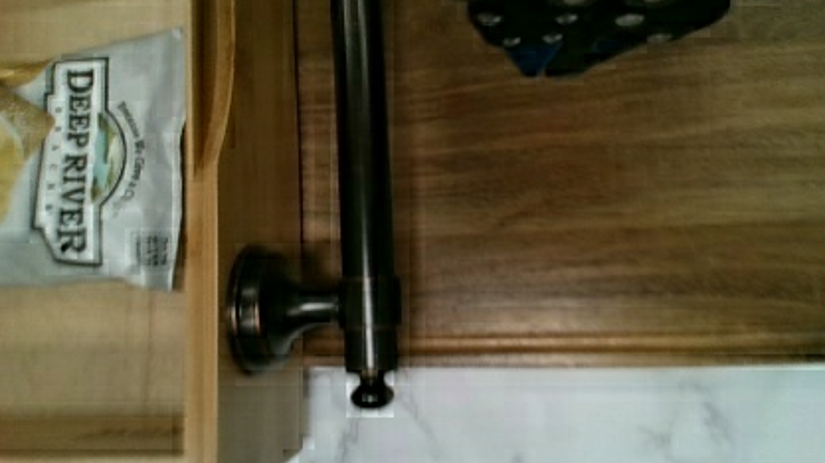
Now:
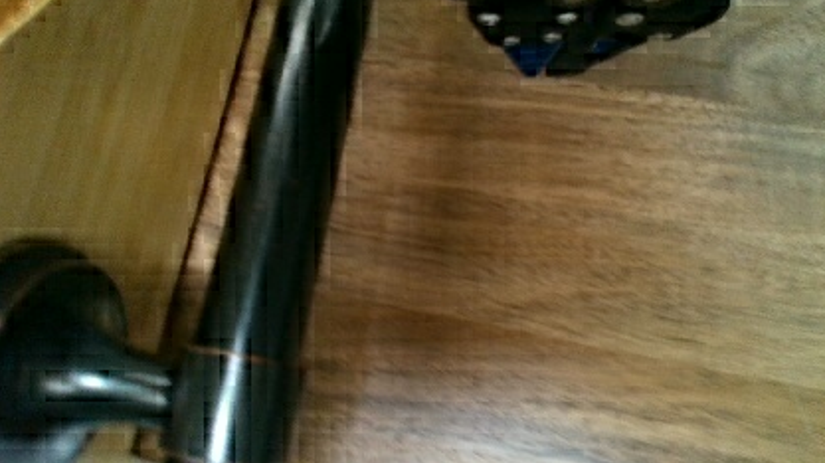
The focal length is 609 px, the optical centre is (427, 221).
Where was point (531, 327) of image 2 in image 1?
[518, 228]
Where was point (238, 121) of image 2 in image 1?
[308, 140]
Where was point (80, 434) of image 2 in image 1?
[295, 333]
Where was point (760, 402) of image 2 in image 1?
[662, 241]
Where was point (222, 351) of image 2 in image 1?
[360, 277]
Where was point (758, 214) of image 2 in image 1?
[647, 125]
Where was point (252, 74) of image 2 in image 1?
[307, 107]
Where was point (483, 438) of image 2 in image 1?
[503, 298]
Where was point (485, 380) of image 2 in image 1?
[497, 266]
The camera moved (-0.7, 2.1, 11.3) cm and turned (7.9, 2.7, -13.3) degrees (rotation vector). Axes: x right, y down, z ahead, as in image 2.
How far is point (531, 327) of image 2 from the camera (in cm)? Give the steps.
In image 1: (518, 228)
Lens distortion: small
With the camera's turn undone = (518, 228) rotated by (-7.9, -2.7, 13.3) degrees = (476, 329)
Disparity in x = 476 - 531 = -55 px
Pixels from centre = 476 - 427 = 49 px
Depth = (focal length × move right - pixels from centre × move ahead) / disparity = (609 × (-0.7) - 49 × 11.3) / (-55) = (-426.3 - 553.7) / (-55) = -980 / (-55) = 17.8 cm
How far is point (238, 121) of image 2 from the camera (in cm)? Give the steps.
In image 1: (308, 140)
Lens distortion: small
With the camera's turn undone = (308, 140) rotated by (-7.9, -2.7, 13.3) degrees = (292, 195)
Disparity in y = 195 - 121 = 74 px
Pixels from centre = 195 - 221 = -26 px
Depth = (focal length × move down - pixels from centre × move ahead) / disparity = (609 × 2.1 - (-26) × 11.3) / 74 = (1278.9 - (-293.8)) / 74 = 1572.7 / 74 = 21.3 cm
